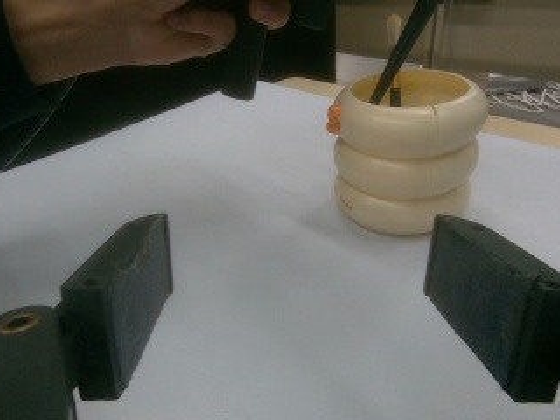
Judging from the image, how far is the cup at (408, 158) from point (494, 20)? Approximately 142.0 cm.
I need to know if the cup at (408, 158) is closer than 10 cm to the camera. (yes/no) No.
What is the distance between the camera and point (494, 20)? Approximately 133.9 cm.
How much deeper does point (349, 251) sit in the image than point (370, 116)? Approximately 3.8 cm.
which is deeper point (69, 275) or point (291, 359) Point (69, 275).
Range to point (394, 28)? Approximately 28.9 cm.
